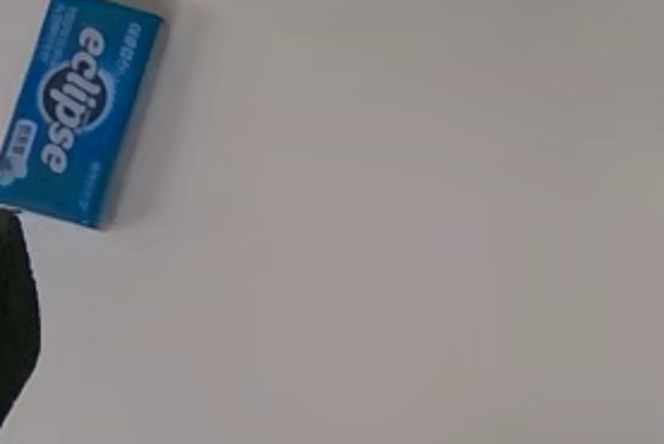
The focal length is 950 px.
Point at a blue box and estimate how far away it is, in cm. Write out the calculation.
Position in the image: (92, 56)
Edge pixels: (42, 211), (108, 0)
Apparent span = sqrt((108 - 42)^2 + (211 - 0)^2) = 221 px
Real span ≈ 7.6 cm
Distance = focal length * real span / apparent span = 950 * 7.6 / 221 = 32.7 cm
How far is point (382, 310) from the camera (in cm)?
34.7
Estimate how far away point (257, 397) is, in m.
0.340
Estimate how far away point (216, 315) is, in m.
0.341
